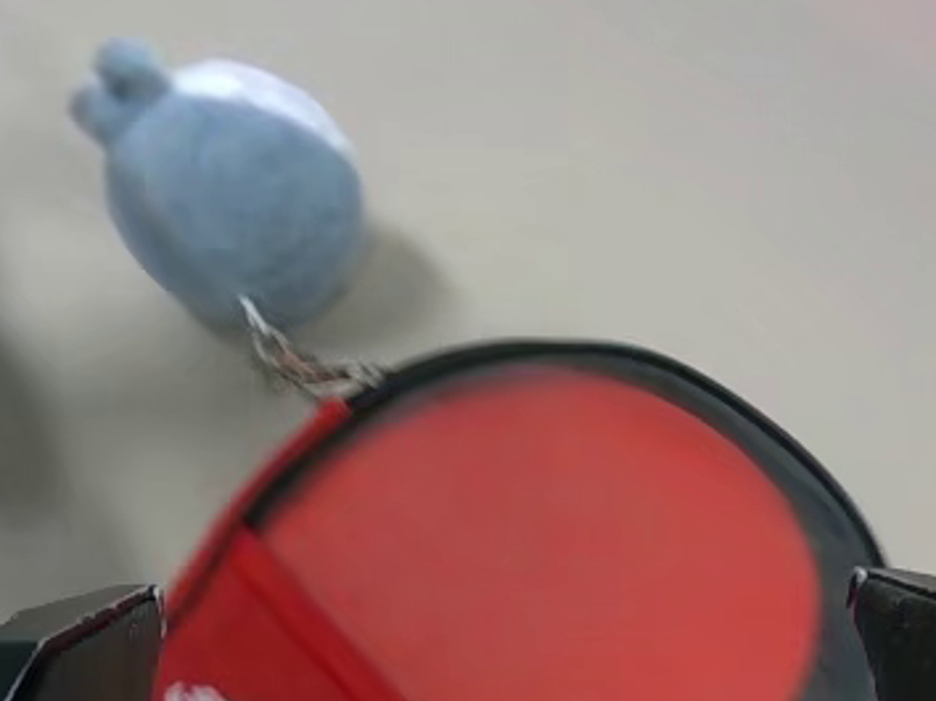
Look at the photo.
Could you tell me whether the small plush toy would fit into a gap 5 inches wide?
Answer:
yes
